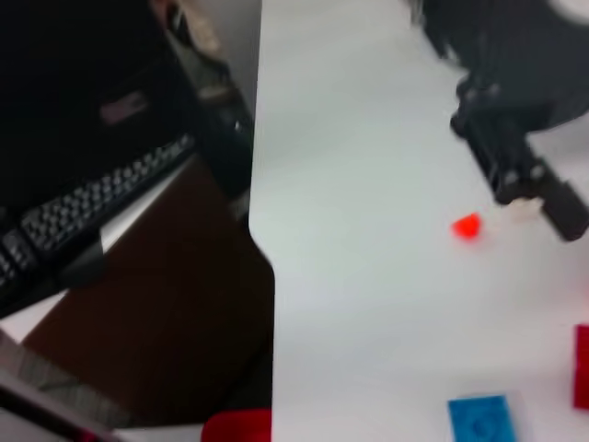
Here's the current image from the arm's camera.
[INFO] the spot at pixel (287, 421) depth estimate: 35 centimeters
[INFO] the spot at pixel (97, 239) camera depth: 77 centimeters
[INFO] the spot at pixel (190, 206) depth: 85 centimeters
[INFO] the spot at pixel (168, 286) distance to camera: 86 centimeters
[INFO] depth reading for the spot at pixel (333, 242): 43 centimeters
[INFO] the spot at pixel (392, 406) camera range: 34 centimeters
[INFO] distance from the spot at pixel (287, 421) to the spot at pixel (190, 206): 54 centimeters
